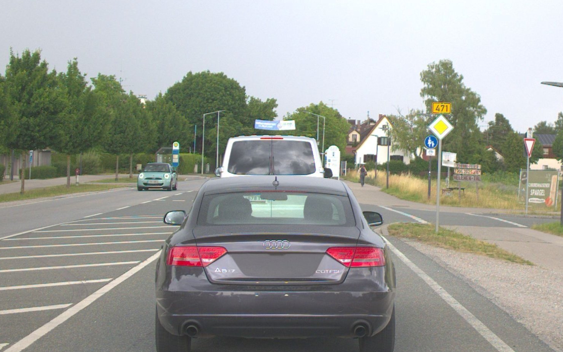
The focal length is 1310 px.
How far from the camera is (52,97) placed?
64.2 m

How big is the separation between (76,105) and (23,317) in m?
53.8

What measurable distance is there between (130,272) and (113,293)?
9.04 ft

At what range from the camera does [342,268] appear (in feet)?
29.4

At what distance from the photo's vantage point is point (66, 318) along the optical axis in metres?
12.5

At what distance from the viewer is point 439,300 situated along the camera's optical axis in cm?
1429

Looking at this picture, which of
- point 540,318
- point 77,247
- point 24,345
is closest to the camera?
point 24,345

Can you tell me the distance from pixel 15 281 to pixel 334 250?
797 centimetres

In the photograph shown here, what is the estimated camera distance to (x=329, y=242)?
29.4 feet

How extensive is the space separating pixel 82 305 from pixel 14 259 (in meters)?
6.52

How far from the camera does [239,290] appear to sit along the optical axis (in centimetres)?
894

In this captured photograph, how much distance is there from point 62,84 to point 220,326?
58275 millimetres

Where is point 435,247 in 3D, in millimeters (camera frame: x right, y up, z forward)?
(2857, -1311, 24234)

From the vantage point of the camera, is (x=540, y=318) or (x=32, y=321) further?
(x=540, y=318)

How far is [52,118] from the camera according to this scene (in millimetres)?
64140

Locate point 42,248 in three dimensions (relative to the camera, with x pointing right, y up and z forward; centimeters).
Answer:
(-404, -122, 2221)

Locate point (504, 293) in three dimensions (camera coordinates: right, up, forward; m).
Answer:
(2.73, -1.43, 15.99)

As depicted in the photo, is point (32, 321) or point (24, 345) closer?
point (24, 345)

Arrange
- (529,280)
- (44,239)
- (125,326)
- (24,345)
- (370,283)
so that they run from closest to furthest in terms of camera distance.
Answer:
(370,283) < (24,345) < (125,326) < (529,280) < (44,239)

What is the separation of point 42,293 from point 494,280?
6346 mm

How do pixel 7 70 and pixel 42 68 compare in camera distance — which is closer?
pixel 7 70

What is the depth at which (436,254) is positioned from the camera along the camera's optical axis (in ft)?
71.5

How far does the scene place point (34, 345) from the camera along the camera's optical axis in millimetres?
10702
